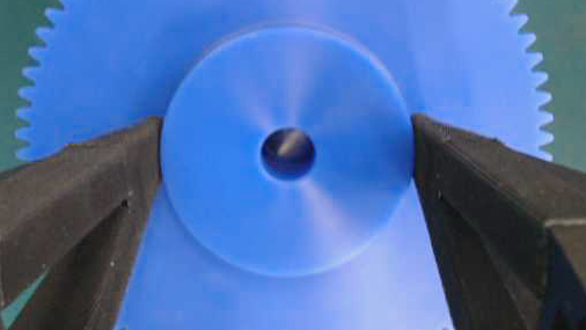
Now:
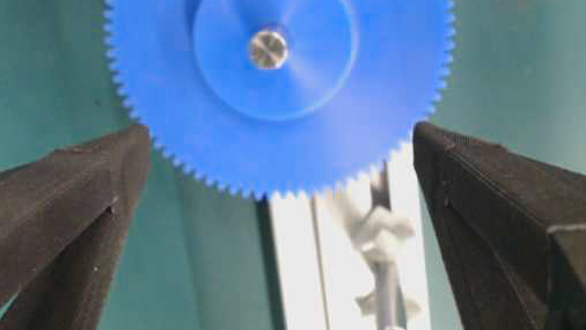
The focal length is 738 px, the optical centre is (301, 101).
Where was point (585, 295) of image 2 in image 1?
on the gripper
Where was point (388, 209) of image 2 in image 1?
hidden
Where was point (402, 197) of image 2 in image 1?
hidden
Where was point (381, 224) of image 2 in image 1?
hidden
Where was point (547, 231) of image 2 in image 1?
on the gripper
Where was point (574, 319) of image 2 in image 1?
on the gripper
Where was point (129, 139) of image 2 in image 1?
on the gripper
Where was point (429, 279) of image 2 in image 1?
out of view
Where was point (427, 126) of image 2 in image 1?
on the gripper
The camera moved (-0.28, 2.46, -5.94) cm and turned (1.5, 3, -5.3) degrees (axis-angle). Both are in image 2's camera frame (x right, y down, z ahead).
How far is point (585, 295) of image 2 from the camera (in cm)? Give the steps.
In image 1: it moves with the camera, so can't triangulate
Estimated depth: about 8.7 cm
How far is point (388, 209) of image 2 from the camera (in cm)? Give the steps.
In image 1: hidden, so can't triangulate
Estimated depth: about 30.1 cm
